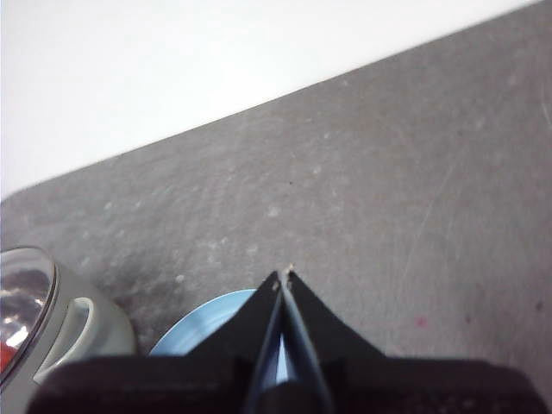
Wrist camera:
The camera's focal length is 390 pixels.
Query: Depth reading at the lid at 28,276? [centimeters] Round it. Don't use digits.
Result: forty-one centimetres
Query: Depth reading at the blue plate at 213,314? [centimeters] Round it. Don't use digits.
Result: forty-one centimetres
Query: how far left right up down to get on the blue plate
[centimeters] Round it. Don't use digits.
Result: left seven centimetres and down eighteen centimetres
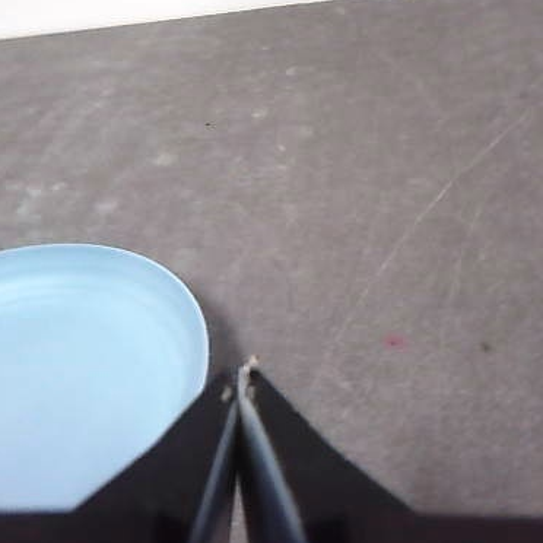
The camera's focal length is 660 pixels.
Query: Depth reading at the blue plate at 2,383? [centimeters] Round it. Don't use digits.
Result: thirty-one centimetres
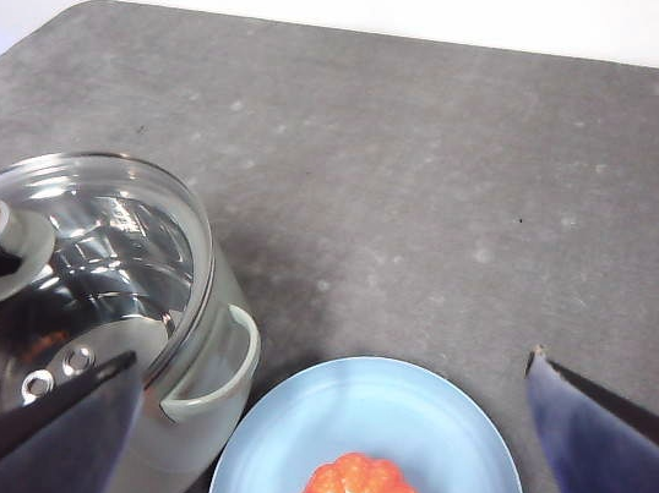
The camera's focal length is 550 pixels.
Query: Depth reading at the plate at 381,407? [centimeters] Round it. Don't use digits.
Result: forty-one centimetres
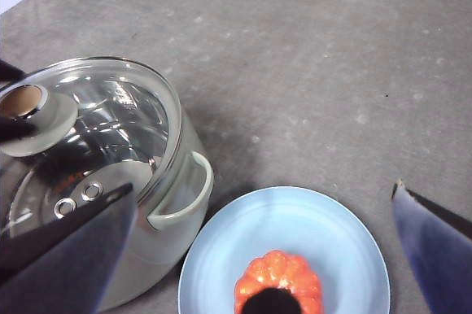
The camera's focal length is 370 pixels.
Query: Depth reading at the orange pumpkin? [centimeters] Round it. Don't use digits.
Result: thirty-three centimetres
